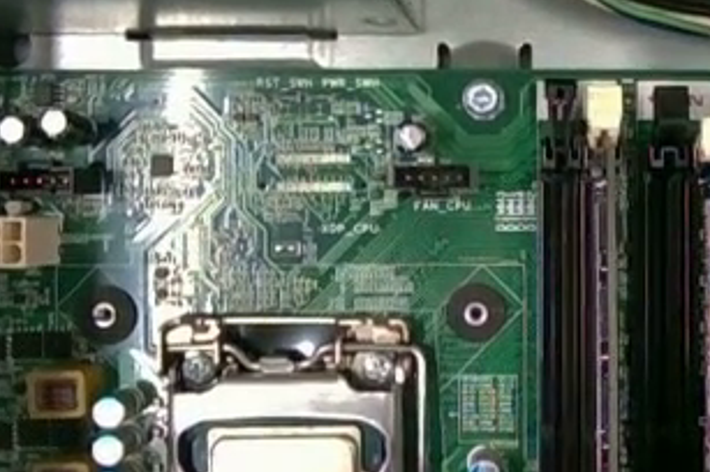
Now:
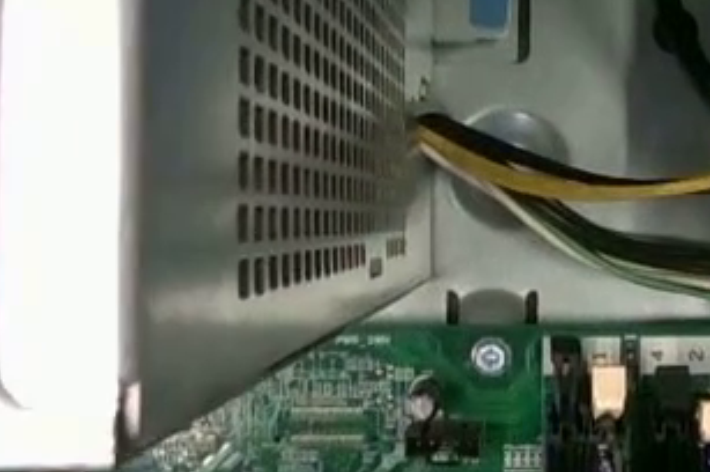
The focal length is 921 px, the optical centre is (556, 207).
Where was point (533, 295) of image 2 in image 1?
[526, 46]
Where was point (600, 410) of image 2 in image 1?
[595, 131]
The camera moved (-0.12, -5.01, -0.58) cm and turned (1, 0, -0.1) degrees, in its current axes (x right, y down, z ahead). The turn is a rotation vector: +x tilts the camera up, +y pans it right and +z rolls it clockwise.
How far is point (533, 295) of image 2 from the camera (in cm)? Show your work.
In image 1: (526, 46)
Lens distortion: small
Corrected for the turn = (526, 46) rotated by (-1, 0, 0.1) degrees = (526, 62)
Shift in y = 62 - 295 = -233 px
Pixels from centre = 62 - 207 = -145 px
Depth = (focal length * move down - pixels from centre * move ahead) / shift = (921 * (-5.01) - (-145) * (-0.58)) / (-233) = (-4614.21 - 84.1) / (-233) = -4698.31 / (-233) = 20.2 cm
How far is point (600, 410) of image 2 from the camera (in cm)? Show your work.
In image 1: (595, 131)
Lens distortion: small
Corrected for the turn = (595, 131) rotated by (-1, 0, 0.1) degrees = (595, 147)
Shift in y = 147 - 410 = -263 px
Pixels from centre = 147 - 207 = -60 px
Depth = (focal length * move down - pixels from centre * move ahead) / shift = (921 * (-5.01) - (-60) * (-0.58)) / (-263) = (-4614.21 - 34.8) / (-263) = -4649.01 / (-263) = 17.7 cm
